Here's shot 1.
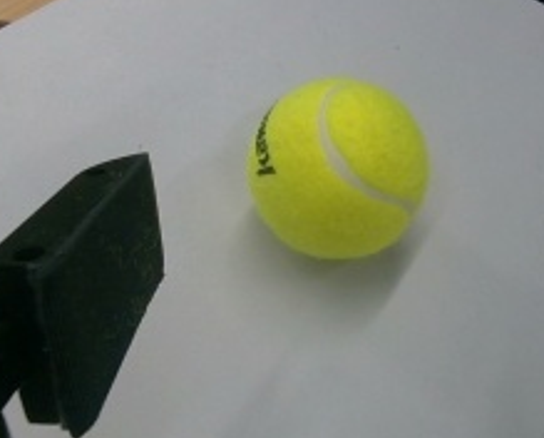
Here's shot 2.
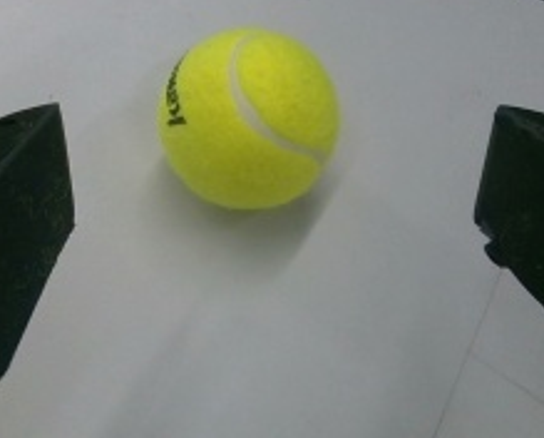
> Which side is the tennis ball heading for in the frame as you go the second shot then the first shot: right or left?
right
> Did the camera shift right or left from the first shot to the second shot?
right
